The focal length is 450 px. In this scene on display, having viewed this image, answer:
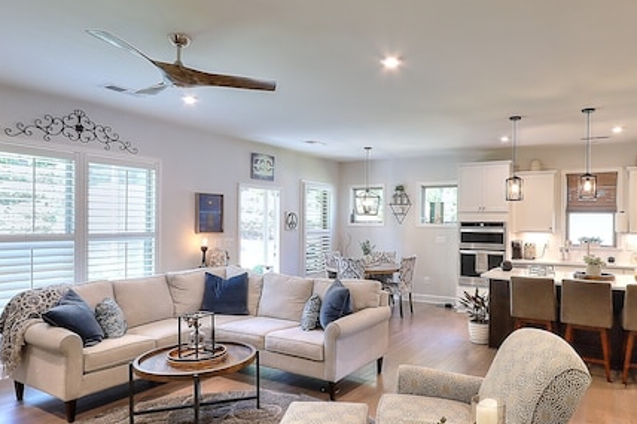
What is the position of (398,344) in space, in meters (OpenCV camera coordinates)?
(0.99, 1.64, 5.37)

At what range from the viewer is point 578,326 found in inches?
164

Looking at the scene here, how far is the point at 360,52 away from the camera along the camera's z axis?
11.1 feet

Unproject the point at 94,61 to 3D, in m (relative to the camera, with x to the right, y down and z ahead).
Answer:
(-1.74, -1.18, 3.83)

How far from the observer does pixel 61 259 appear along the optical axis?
4.93 m

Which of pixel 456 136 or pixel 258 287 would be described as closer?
pixel 258 287

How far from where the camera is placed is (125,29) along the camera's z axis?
10.4 ft

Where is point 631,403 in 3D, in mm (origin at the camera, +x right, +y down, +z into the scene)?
(2662, 1630, 3458)

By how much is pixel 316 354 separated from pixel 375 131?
344cm

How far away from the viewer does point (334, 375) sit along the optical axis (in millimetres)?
3699

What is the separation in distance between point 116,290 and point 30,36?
2.27 metres

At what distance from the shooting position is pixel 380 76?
3.88m

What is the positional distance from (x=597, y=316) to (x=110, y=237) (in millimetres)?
5251

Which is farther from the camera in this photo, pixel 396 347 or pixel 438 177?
pixel 438 177

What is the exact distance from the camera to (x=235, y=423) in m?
3.34

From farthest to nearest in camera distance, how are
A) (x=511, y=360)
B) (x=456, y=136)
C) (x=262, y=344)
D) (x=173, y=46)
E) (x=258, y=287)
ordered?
(x=456, y=136) > (x=258, y=287) > (x=262, y=344) > (x=173, y=46) > (x=511, y=360)

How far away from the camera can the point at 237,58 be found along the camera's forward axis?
3614 millimetres

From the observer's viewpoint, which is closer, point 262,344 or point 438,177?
point 262,344

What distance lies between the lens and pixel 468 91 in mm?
4216

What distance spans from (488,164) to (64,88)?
5734mm

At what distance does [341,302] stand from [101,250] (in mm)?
2907

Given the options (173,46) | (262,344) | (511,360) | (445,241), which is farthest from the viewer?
(445,241)

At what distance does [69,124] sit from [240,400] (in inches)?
135
